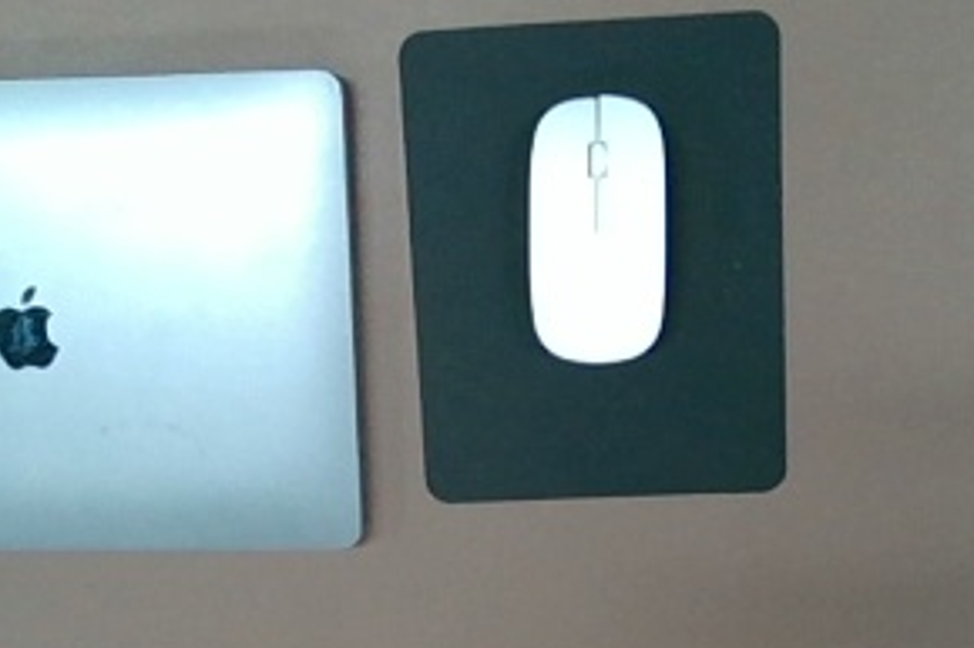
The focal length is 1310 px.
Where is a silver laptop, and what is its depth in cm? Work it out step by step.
Position in the image: (18, 313)
Endpoints: (12, 83), (27, 550)
Size in the image = √((27 − 12)² + (550 − 83)²) = 467 px
Physical size ≈ 21.1 cm
Depth = focal length × physical size / size in the image = 1310 × 21.1 / 467 = 59.2 cm
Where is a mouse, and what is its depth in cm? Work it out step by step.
Position in the image: (602, 142)
Endpoints: (597, 95), (597, 364)
Size in the image = 364 − 95 = 269 px
Physical size ≈ 11.6 cm
Depth = focal length × physical size / size in the image = 1310 × 11.6 / 269 = 56.5 cm
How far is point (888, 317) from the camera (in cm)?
57.6
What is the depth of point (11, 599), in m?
0.621
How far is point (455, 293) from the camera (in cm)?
58.2
